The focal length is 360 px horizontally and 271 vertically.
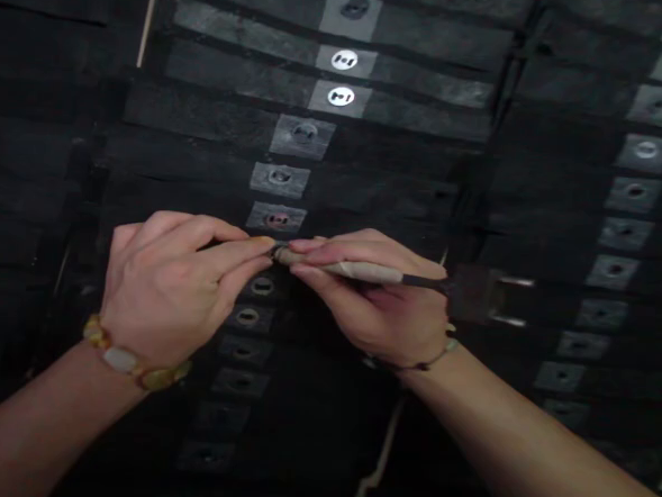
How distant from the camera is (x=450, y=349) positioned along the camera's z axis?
0.274 metres

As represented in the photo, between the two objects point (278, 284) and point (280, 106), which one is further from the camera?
point (278, 284)

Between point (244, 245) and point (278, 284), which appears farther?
point (278, 284)

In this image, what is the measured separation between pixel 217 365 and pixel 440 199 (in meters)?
0.236

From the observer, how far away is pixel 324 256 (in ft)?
0.744

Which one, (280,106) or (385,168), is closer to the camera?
(280,106)

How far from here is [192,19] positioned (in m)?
0.190

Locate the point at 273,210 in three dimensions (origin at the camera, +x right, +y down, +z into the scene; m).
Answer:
(-0.039, -0.035, 0.252)

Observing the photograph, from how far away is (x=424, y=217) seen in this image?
310mm

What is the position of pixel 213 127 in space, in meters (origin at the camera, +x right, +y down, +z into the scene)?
(-0.074, -0.108, 0.218)

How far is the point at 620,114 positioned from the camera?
1.152ft

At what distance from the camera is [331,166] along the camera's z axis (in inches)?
10.33

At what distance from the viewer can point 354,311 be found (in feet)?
0.803

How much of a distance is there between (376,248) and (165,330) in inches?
5.17

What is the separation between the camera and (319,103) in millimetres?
243

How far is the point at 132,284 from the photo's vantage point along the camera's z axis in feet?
0.585

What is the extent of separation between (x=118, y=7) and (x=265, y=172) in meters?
0.171

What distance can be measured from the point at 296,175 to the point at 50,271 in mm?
193

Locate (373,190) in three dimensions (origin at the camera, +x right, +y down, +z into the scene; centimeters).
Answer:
(2.9, -5.8, 28.3)

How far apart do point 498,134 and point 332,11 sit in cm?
17.1

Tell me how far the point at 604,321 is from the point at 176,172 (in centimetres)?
39.3
